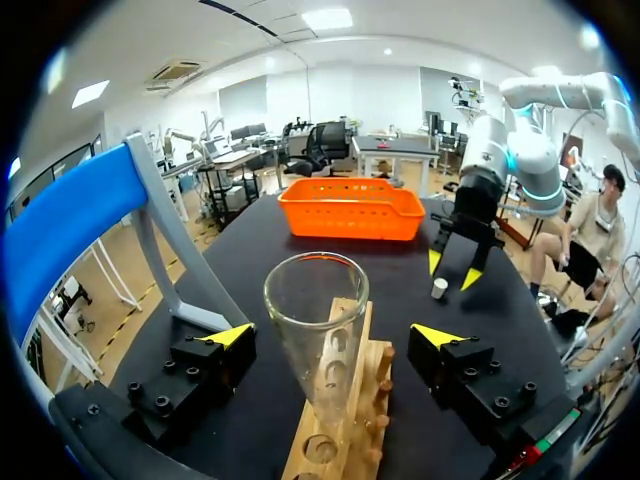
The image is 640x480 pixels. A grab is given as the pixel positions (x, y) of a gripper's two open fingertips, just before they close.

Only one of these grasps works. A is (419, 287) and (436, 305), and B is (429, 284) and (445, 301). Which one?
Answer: B

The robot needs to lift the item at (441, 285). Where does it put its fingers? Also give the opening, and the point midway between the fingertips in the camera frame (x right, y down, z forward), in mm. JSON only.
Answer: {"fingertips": [[425, 287], [449, 297]], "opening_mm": 43, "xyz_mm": [163, 65, 292]}

